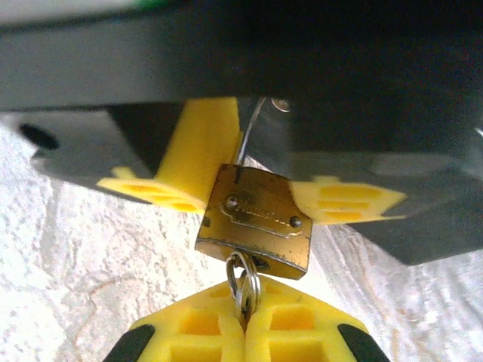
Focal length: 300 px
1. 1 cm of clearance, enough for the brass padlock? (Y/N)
N.
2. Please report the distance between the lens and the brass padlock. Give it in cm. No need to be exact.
8
